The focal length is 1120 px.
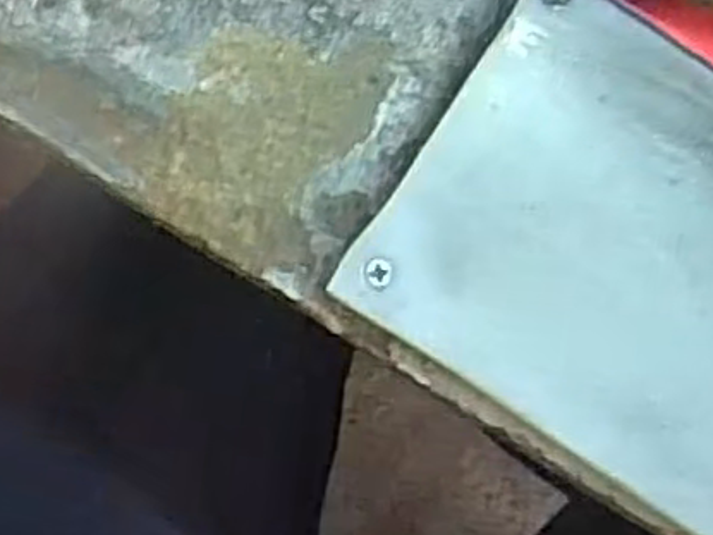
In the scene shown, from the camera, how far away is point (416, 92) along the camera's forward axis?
0.867 feet

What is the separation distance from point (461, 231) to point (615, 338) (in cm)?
4.3

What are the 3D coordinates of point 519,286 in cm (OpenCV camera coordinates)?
(3.6, 0.4, 26.0)

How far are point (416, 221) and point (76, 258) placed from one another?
0.174 meters

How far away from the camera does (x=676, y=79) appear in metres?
0.273

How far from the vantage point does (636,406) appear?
0.268 m

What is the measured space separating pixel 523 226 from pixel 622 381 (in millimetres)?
42

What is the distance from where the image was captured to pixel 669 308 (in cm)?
26.9

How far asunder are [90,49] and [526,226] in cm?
10.7

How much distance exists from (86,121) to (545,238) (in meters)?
0.107

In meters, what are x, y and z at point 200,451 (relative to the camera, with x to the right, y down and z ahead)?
(-0.055, 0.063, 0.392)

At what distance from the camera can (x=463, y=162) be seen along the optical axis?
25.6 cm

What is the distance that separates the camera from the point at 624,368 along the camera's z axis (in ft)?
0.877

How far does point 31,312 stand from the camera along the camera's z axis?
1.256 ft

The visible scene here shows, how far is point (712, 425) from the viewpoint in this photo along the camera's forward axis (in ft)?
0.892

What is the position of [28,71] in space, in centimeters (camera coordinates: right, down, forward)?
(-7.4, -4.4, 24.2)

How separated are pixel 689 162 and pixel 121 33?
0.136 m

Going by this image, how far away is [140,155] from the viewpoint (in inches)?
9.77
